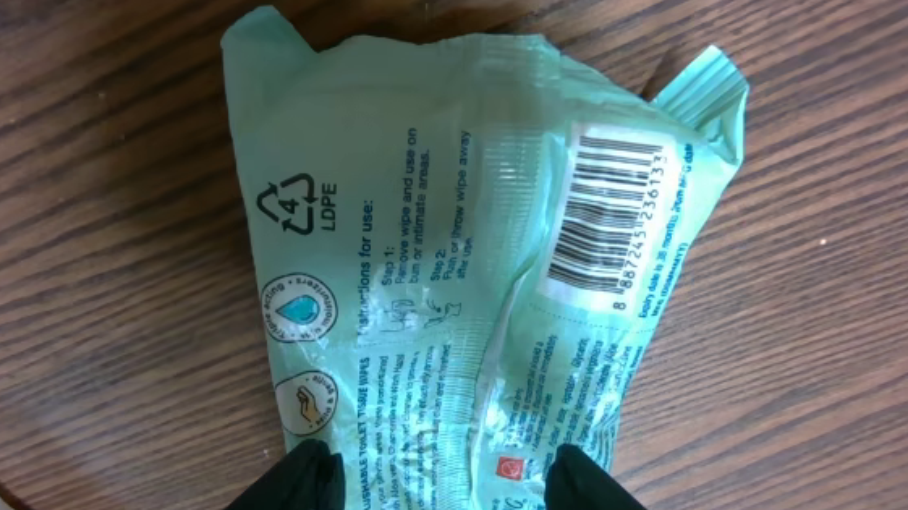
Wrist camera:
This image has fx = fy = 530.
### Looking at this picture, how long is the black barcode?
[A] 3.7 centimetres
[B] 2.3 centimetres
[B]

### Let's figure out how wide the black barcode is.
1.2 centimetres

### camera to the teal packet distance pls
[A] 5.1 centimetres
[B] 3.4 centimetres
[C] 7.7 centimetres
[D] 2.3 centimetres
[C]

